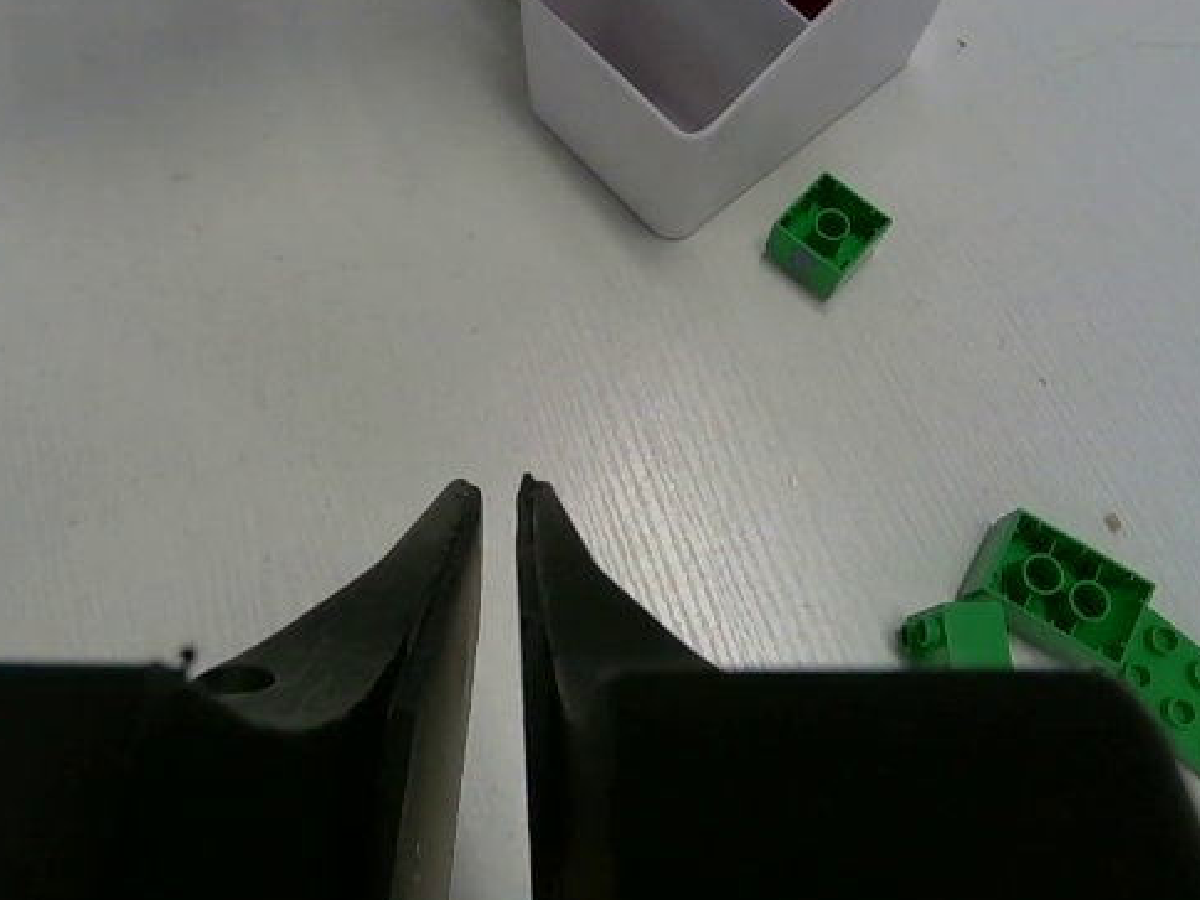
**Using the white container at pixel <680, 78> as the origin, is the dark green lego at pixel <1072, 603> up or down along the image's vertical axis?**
down

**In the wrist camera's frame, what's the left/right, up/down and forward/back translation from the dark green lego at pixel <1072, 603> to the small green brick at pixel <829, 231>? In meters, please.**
left by 0.06 / up by 0.13 / forward by 0.06

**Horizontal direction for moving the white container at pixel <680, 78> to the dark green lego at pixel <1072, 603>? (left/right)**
right

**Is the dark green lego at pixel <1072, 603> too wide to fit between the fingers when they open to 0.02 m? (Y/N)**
Y

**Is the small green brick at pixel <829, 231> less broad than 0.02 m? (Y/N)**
N

